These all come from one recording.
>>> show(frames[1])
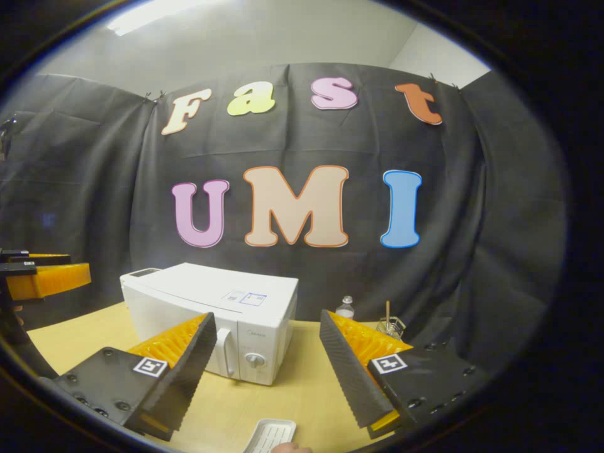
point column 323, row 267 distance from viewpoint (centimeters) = 68.2
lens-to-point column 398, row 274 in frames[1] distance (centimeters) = 66.2
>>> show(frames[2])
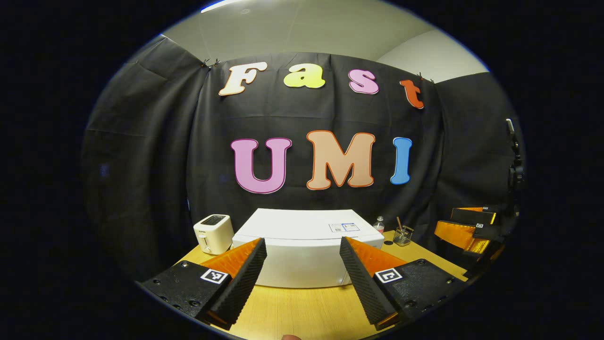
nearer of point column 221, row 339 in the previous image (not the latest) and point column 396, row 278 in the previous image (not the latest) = point column 221, row 339 in the previous image (not the latest)
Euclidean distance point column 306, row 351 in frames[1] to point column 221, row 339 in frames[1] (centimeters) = 32.9
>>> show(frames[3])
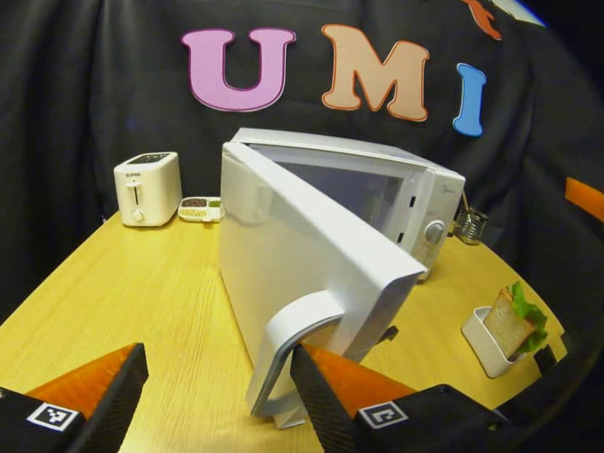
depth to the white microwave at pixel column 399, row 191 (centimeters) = 45.2
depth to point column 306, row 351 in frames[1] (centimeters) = 50.1
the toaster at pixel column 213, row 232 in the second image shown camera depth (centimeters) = 48.3
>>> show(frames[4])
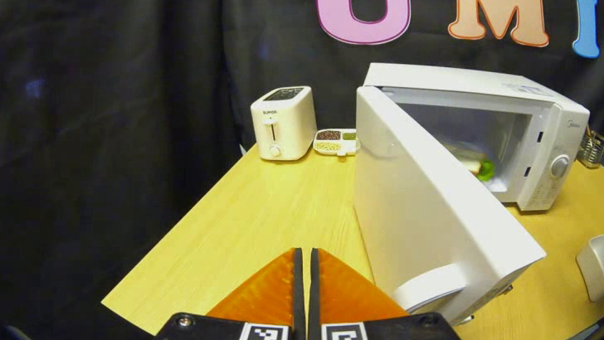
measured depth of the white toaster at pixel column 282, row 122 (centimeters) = 57.9
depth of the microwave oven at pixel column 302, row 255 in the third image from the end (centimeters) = 31.8
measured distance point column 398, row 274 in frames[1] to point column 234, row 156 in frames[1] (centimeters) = 79.9
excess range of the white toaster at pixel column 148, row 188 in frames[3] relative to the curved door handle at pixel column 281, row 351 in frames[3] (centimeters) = 37.5
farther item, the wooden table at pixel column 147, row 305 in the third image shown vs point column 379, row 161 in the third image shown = point column 379, row 161 in the third image shown
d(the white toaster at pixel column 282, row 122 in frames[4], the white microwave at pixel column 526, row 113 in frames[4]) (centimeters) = 48.6
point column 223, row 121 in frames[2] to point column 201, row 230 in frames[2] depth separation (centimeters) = 23.6
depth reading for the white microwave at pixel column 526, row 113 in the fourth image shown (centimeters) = 29.5
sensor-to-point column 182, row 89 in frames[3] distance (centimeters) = 63.0
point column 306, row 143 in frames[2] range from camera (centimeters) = 69.1
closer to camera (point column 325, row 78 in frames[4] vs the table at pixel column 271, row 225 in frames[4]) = table at pixel column 271, row 225 in frames[4]
